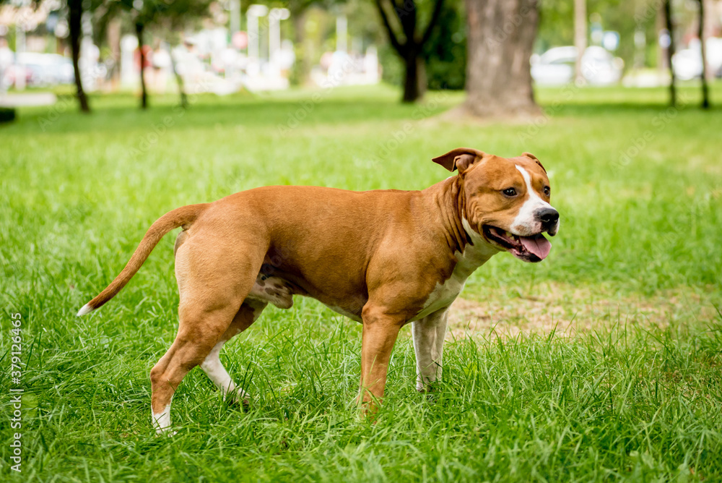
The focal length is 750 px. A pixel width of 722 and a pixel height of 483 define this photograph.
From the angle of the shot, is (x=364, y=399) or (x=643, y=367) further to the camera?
(x=643, y=367)

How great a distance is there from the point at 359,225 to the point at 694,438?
66.2 inches

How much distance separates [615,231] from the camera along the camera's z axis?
6926 mm

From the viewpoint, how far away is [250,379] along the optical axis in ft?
11.7

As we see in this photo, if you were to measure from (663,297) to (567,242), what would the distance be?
1293 millimetres

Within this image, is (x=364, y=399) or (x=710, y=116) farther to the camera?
(x=710, y=116)

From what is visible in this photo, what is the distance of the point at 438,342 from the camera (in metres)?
3.74

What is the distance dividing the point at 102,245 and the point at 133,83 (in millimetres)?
52342

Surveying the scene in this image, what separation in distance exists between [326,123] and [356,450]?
14936 millimetres

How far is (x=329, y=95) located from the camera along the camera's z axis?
33.7 m

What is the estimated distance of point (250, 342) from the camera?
4.37 m

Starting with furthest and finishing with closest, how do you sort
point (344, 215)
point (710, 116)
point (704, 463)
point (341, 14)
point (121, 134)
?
point (341, 14) > point (710, 116) > point (121, 134) > point (344, 215) > point (704, 463)

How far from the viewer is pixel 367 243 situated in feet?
11.4

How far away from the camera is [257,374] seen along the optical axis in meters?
3.79

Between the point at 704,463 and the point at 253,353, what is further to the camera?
the point at 253,353

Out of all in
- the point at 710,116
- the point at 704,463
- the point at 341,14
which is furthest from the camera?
the point at 341,14

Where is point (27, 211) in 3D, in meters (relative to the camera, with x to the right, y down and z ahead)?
(-3.15, -0.28, 7.13)

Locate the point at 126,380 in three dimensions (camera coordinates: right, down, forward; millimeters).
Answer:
(-1172, 695, 3768)

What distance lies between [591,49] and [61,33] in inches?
1505

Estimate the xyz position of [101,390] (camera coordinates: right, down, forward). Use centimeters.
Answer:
(-126, 73, 366)

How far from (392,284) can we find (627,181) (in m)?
7.01

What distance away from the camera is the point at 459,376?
3711 millimetres

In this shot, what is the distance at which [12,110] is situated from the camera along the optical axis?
17234 mm
